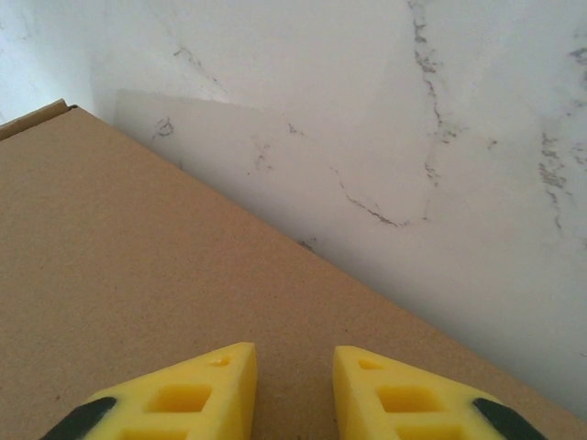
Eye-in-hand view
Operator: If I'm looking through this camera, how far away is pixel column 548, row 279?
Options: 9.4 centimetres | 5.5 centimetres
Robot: 9.4 centimetres
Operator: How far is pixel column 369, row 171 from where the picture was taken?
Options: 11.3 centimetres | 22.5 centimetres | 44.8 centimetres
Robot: 11.3 centimetres
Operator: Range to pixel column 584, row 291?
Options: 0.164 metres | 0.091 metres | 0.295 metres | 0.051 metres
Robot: 0.091 metres
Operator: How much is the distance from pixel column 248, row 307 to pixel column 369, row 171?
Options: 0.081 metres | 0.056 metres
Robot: 0.056 metres
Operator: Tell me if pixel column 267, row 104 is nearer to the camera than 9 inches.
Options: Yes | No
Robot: Yes
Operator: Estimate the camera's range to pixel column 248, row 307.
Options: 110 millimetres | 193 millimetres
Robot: 110 millimetres
